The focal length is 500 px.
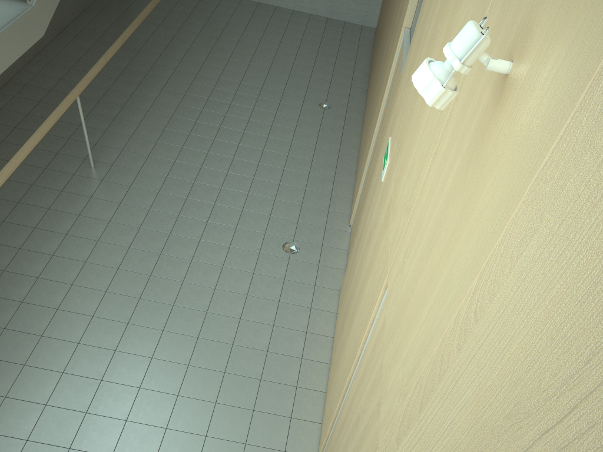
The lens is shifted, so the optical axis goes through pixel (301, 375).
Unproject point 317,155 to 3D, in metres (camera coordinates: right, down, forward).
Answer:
(0.21, -2.90, 6.57)

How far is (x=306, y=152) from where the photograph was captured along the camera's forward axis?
6.57 m

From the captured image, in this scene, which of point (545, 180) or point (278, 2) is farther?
point (278, 2)

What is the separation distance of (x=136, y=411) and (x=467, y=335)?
3417 millimetres

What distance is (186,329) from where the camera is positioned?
461cm

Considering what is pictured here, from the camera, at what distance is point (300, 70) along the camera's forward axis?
25.8 feet

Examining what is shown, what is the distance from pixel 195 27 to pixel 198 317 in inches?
248

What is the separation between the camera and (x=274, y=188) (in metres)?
6.03

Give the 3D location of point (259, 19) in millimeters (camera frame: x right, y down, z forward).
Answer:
(-729, -6263, 8783)

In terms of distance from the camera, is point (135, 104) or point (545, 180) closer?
point (545, 180)

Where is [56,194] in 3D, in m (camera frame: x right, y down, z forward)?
(-2.65, -1.96, 5.42)

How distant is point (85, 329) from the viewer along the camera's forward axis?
4.45 meters

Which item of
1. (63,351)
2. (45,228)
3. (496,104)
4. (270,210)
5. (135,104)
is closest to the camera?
(496,104)

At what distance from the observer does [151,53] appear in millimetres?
7509

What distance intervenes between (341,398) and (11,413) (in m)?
2.60

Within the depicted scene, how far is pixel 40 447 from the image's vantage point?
3770mm

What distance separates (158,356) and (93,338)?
1.96 ft

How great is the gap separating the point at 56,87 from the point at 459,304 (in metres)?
7.45

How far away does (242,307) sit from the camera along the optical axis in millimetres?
4863

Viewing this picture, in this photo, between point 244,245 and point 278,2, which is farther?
point 278,2

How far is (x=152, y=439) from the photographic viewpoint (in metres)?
3.94

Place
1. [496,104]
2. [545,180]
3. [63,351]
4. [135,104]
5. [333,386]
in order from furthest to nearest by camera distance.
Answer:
1. [135,104]
2. [63,351]
3. [333,386]
4. [496,104]
5. [545,180]

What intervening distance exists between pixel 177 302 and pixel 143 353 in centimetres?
67
